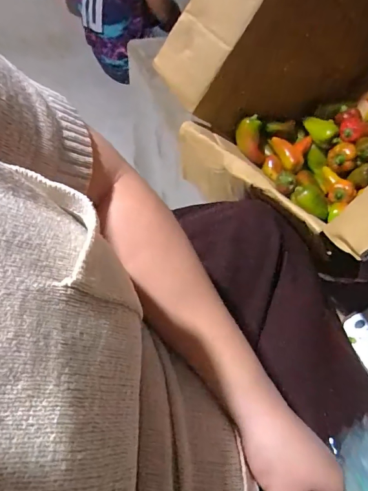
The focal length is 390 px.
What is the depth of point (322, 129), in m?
0.68
